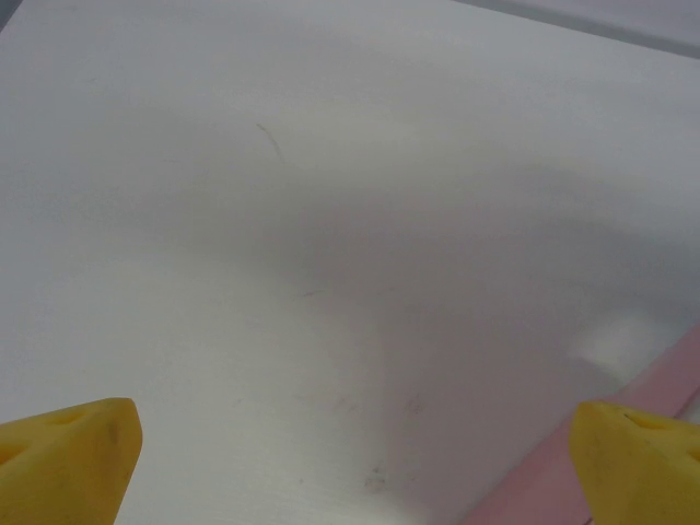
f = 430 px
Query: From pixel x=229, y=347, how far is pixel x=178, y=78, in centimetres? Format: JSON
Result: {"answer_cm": 23.1}
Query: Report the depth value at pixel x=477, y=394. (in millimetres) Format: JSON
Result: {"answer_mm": 287}
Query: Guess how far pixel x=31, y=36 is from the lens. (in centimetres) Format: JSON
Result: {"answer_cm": 35.5}
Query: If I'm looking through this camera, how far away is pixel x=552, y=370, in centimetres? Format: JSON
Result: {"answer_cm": 29.8}
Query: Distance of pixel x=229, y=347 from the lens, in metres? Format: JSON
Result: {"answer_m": 0.281}
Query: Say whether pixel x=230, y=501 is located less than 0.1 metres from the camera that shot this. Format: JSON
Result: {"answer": false}
